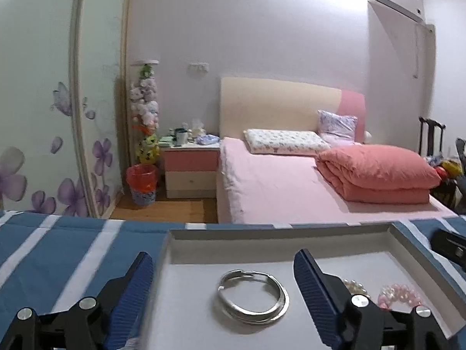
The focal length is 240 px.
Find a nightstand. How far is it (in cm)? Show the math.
Pixel: (191, 165)
Edge pixels: (190, 143), (190, 198)
Size in the image = 198 − 143 = 55 px
True size ≈ 46.5 cm
Distance = focal length × true size / size in the image = 240 × 46.5 / 55 = 202.9 cm
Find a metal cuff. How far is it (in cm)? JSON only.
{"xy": [244, 315], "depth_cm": 20.3}
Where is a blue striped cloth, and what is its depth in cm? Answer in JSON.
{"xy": [38, 261], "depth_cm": 24.5}
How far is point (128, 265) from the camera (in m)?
0.27
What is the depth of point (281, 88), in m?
1.98
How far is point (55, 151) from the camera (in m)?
1.04
